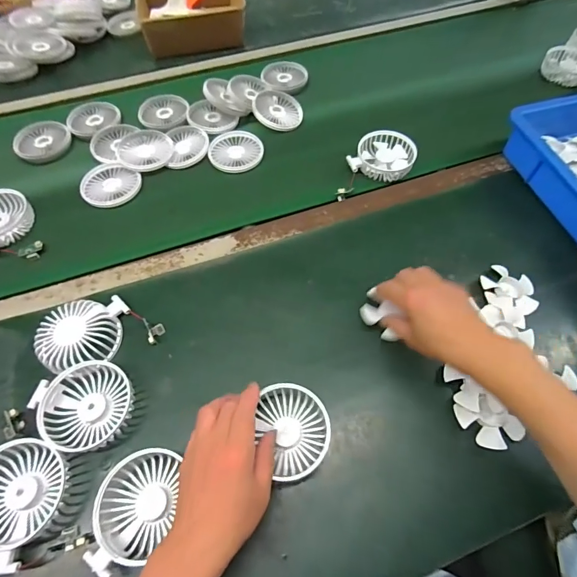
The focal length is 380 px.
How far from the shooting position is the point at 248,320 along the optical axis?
0.476 m

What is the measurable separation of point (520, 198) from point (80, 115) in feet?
2.476

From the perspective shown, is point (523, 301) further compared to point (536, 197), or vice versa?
point (536, 197)

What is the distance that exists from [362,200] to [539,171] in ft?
0.859

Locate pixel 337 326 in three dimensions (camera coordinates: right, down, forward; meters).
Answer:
(0.061, 0.047, 0.471)

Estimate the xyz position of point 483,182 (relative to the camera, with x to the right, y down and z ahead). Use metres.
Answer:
(0.303, -0.164, 0.578)

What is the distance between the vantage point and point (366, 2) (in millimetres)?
883

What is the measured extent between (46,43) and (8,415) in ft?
2.332

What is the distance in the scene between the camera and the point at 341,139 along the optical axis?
2.077ft

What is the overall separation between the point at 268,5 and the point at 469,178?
0.706 m

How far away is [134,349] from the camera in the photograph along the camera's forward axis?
0.458m

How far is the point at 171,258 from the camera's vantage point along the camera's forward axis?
20.67 inches

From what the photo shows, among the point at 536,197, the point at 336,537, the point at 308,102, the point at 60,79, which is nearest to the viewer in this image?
the point at 336,537

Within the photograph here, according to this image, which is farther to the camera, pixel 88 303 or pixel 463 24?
pixel 463 24

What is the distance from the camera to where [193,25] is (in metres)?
0.740

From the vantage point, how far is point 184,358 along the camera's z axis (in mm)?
456

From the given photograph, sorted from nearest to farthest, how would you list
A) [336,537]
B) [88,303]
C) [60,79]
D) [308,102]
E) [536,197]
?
1. [336,537]
2. [88,303]
3. [536,197]
4. [308,102]
5. [60,79]

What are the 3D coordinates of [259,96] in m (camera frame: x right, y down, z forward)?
(-0.052, -0.346, 0.673)

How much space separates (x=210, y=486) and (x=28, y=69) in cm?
83.7

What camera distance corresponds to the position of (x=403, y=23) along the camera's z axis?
81.4cm

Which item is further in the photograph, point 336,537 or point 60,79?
point 60,79

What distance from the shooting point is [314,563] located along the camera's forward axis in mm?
361

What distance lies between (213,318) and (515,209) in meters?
0.469
